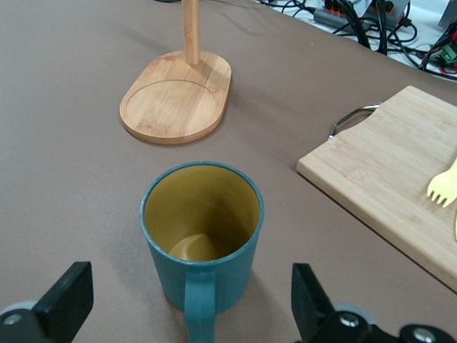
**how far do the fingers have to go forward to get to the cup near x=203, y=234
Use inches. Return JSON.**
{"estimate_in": 6.0}

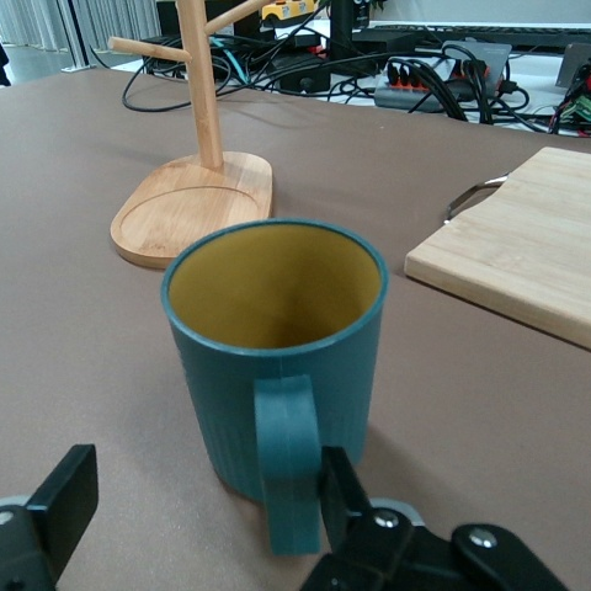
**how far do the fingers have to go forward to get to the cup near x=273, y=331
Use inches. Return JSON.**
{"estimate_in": 3.1}

